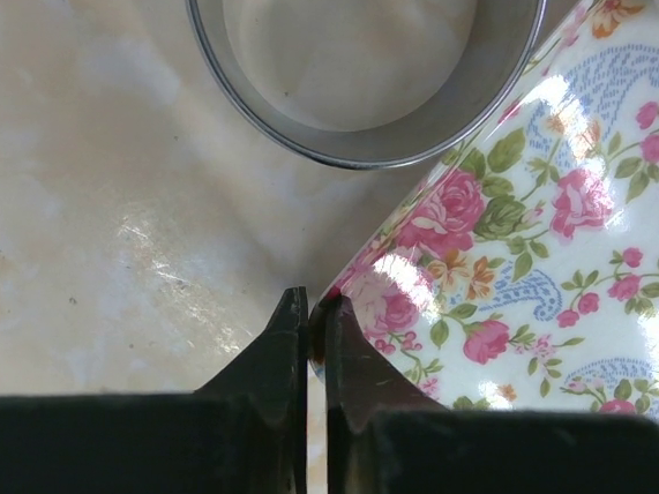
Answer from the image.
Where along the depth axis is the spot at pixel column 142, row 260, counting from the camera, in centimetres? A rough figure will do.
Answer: 15 centimetres
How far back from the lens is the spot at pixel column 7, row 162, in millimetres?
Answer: 136 millimetres
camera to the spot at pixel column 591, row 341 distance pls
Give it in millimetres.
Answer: 165 millimetres
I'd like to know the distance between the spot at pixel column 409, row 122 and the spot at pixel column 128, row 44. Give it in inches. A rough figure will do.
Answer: 3 inches
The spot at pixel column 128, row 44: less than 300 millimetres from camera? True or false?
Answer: true
